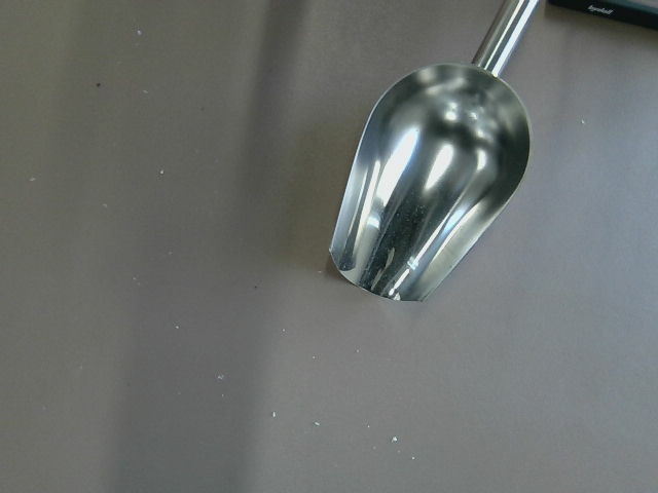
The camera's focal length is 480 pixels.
**Question:** Along the viewing direction, how far away is the point at (549, 218)? (Unit: meters)
**Answer:** Around 0.318 m.

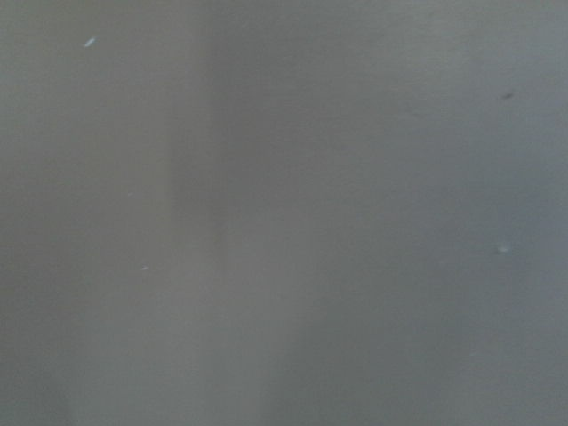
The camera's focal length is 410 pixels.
**Question:** Along the viewing direction, how far away is the point at (133, 284)? (Unit: meters)
**Answer:** Around 0.302 m.

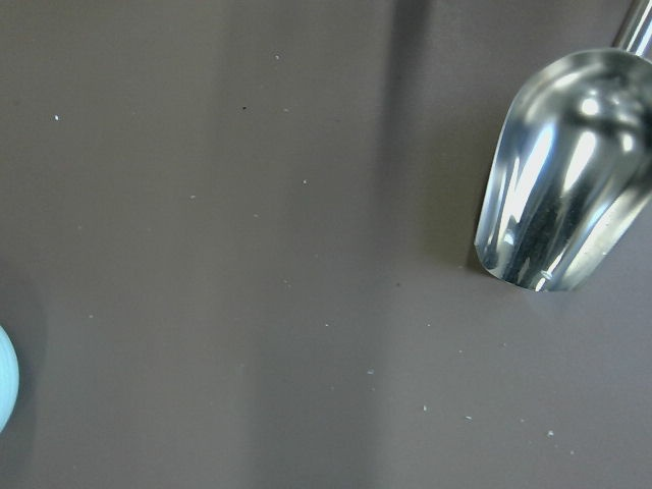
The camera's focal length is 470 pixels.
**Question:** Along the viewing direction, how far away is the point at (531, 263)? (Unit: meters)
**Answer:** Around 0.295 m.

